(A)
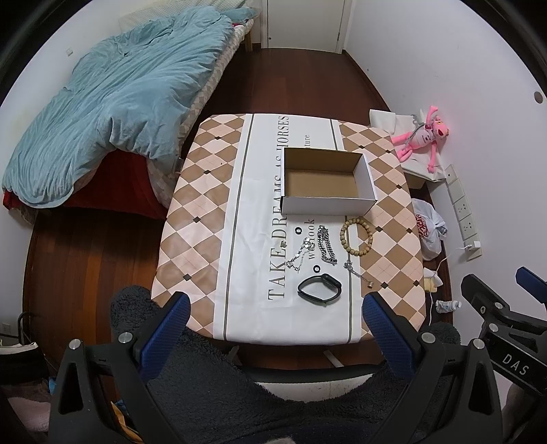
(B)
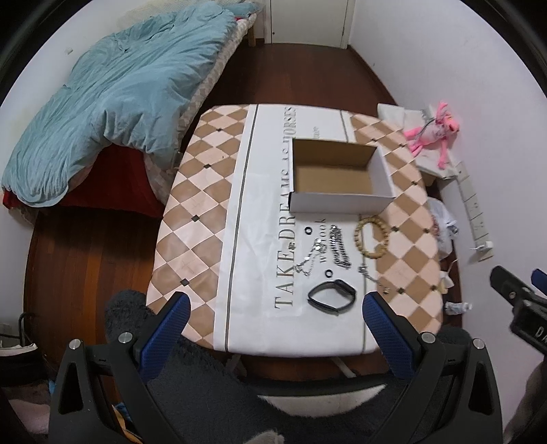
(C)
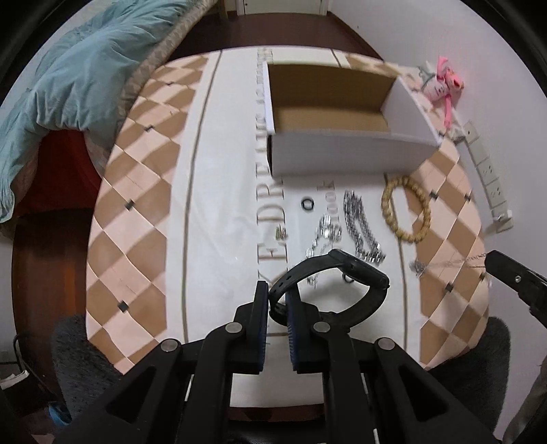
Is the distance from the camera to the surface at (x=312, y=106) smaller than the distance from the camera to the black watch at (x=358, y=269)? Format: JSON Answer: {"result": false}
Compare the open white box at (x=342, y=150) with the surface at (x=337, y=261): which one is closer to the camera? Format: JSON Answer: {"result": "surface at (x=337, y=261)"}
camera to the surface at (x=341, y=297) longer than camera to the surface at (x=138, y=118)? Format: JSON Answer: {"result": false}
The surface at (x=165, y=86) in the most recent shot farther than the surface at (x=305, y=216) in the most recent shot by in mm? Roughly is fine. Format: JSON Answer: {"result_mm": 62}
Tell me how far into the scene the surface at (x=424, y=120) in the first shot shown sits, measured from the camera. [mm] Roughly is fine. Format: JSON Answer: {"result_mm": 778}
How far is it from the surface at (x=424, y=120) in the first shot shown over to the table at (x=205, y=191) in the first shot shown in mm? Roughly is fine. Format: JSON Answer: {"result_mm": 1118}
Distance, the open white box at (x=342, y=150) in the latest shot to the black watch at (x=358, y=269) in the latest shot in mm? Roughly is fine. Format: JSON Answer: {"result_mm": 111}
